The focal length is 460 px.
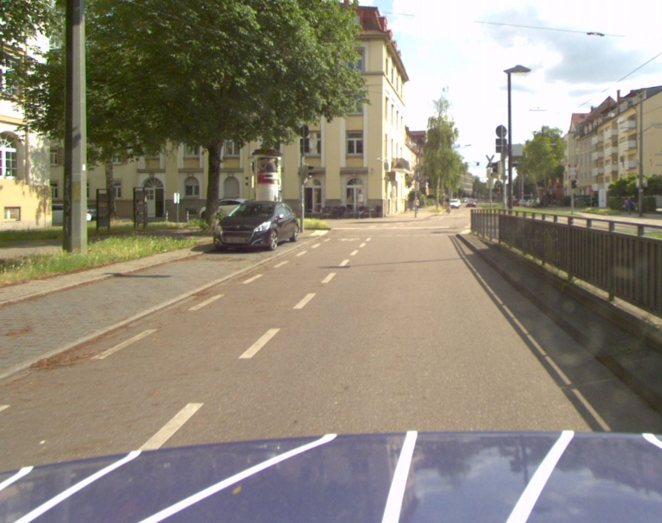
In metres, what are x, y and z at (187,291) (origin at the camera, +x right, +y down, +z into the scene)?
(-2.48, 0.50, 9.15)

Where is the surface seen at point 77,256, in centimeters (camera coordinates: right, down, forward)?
(-581, -20, 1230)

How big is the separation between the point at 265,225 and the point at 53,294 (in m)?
5.88

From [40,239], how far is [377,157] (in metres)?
24.2

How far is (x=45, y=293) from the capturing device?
907 centimetres

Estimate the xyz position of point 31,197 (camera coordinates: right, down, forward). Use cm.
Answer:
(-1502, -353, 2679)

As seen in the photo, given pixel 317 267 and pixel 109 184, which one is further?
pixel 109 184

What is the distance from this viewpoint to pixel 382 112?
122 ft

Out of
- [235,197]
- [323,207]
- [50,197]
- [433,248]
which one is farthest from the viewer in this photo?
[235,197]

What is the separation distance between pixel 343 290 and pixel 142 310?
10.5 ft

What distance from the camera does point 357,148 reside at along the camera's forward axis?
38578 millimetres

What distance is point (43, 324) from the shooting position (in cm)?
717

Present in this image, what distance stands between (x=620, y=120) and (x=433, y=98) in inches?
1114

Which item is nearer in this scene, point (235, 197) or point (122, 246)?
point (122, 246)

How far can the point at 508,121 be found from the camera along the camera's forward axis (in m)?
10.7

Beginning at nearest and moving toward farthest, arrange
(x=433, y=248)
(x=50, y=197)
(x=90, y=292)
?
(x=90, y=292) → (x=433, y=248) → (x=50, y=197)

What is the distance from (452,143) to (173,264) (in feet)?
170

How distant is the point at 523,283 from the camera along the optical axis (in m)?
7.60

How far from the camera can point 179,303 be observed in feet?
27.1

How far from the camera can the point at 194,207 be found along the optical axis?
42360 millimetres

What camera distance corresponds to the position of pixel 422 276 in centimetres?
975

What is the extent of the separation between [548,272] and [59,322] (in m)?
7.37

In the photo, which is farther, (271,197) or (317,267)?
(271,197)
